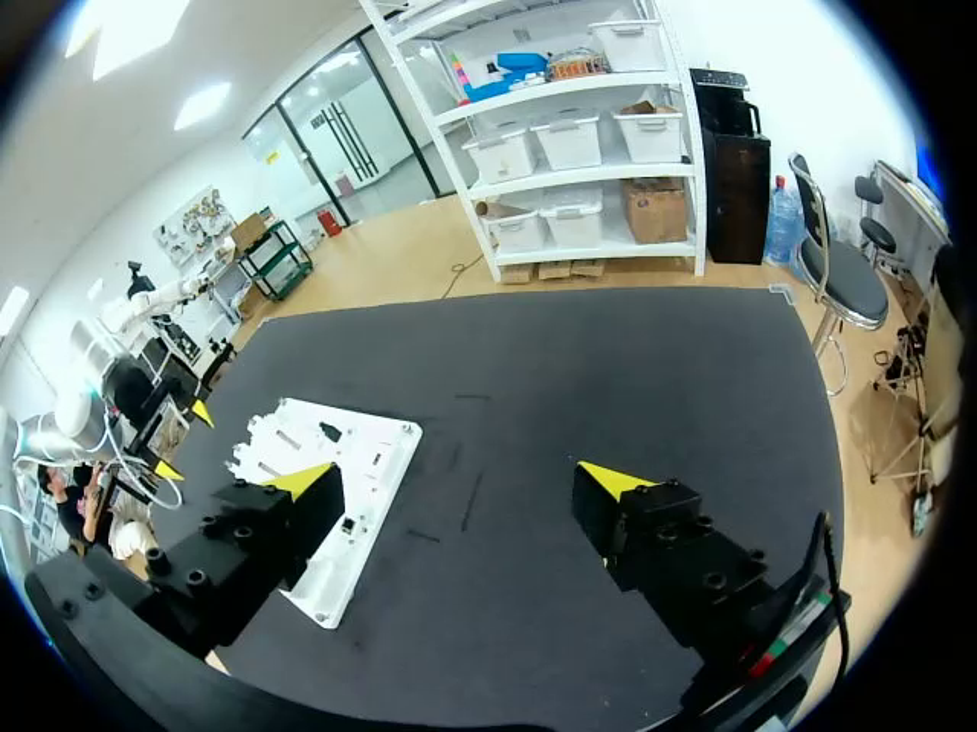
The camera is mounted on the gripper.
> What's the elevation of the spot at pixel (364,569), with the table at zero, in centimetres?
0.0
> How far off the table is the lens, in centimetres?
27.1
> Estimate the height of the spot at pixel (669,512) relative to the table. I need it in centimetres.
18.7
